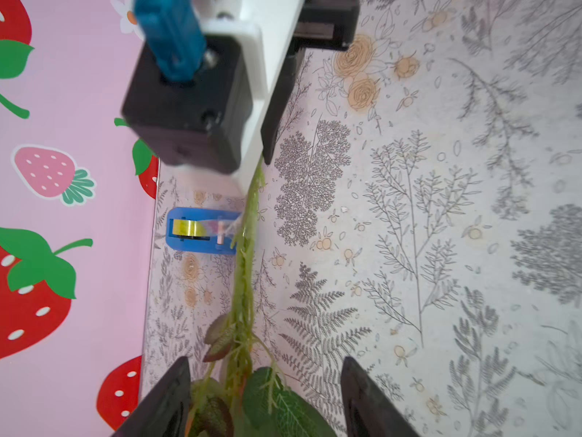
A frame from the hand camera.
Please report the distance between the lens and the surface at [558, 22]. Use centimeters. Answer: In this image, the depth of the surface at [558, 22] is roughly 18.4 centimeters.
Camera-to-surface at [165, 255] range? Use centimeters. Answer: By my estimate, the surface at [165, 255] is 40.3 centimeters from the camera.
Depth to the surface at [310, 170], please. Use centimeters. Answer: The z-distance from the camera to the surface at [310, 170] is 26.7 centimeters.
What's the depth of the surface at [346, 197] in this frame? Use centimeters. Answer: Seen from the camera, the surface at [346, 197] lies at a depth of 24.6 centimeters.
